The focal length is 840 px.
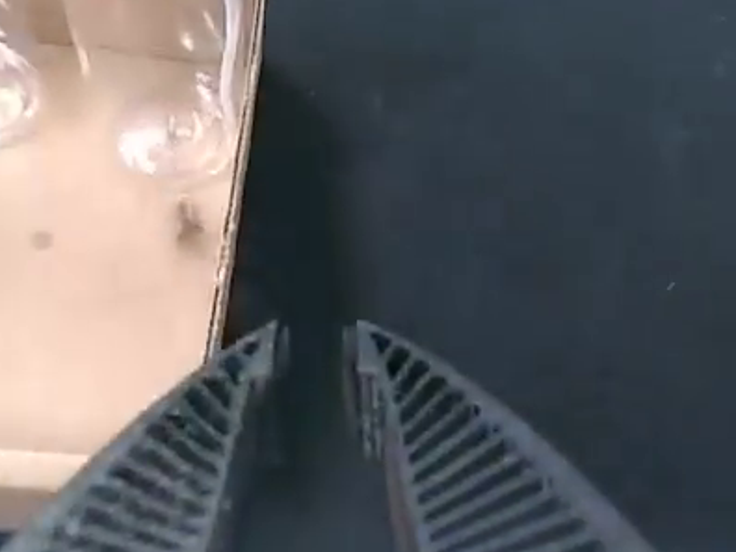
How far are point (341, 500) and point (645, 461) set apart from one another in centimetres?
8.3

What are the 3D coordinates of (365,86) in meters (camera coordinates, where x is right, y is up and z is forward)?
(-0.001, 0.061, 0.269)

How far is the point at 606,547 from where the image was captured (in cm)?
8.9

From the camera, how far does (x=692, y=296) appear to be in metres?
0.254

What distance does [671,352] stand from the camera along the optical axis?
246 mm

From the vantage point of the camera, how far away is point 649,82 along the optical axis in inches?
11.07

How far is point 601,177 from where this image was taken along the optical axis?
26.6 centimetres

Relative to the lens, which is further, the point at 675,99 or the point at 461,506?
the point at 675,99

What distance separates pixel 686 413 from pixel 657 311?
3.1 centimetres

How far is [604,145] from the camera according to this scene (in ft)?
0.888

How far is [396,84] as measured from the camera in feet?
0.889

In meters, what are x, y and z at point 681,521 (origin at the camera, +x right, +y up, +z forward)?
(0.081, -0.063, 0.223)

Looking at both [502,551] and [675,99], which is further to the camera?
[675,99]

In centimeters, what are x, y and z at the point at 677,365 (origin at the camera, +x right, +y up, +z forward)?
(8.9, -2.5, 24.4)

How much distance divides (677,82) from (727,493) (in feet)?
0.441

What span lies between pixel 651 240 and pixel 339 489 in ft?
0.402

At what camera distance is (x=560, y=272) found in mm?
252

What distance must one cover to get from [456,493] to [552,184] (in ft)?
0.588

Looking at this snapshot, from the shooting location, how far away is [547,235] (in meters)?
0.257

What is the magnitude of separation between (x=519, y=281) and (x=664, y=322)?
0.044 meters
